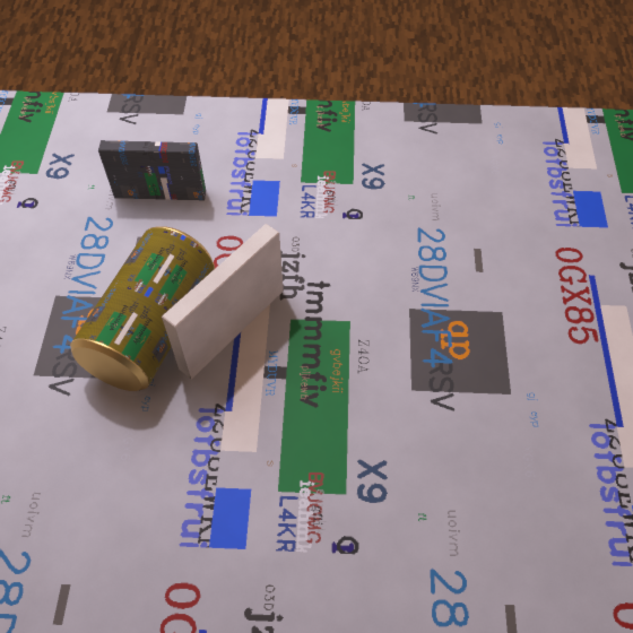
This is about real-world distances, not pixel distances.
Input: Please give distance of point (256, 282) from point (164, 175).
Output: Approximately 156mm
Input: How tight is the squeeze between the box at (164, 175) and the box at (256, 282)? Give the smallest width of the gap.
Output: Approximately 114mm
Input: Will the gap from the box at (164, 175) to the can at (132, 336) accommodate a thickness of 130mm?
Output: No
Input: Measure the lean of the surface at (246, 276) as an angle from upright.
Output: Approximately 0°
